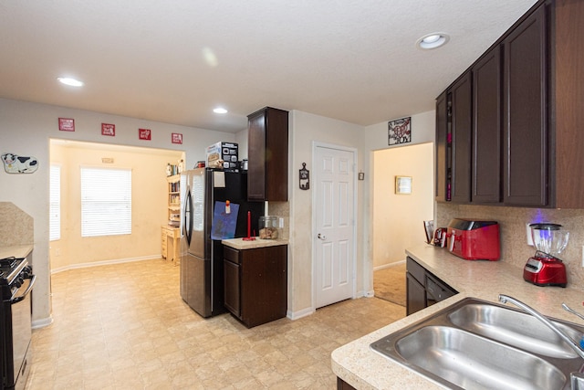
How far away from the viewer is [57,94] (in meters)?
2.82

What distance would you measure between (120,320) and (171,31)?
312 cm

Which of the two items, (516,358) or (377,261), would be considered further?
(377,261)

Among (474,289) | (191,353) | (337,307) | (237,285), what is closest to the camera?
(474,289)

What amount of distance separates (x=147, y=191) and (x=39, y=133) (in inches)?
127

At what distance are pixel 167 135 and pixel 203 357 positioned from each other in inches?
112

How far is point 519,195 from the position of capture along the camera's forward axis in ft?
4.99

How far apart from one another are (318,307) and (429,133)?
2486 mm

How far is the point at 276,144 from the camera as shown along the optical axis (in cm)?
328

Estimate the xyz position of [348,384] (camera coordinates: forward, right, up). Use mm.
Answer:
(973, 193, -652)

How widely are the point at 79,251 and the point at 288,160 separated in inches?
192

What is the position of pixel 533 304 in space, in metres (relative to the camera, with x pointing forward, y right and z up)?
(1.40, 1.19, -0.54)

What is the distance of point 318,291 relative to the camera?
358 cm

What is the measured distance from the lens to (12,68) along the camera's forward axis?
87.3 inches

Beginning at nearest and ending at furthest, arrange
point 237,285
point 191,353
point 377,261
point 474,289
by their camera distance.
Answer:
point 474,289 → point 191,353 → point 237,285 → point 377,261

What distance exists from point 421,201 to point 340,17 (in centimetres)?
533

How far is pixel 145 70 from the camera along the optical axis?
2252mm

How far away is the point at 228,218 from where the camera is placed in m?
3.42

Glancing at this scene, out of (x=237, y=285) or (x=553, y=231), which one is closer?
(x=553, y=231)

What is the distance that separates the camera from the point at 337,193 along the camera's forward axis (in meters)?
3.76

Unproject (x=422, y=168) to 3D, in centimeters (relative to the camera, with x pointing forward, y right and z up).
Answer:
(605, 278, 57)

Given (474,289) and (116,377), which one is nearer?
(474,289)

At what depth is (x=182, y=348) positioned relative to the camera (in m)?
2.65
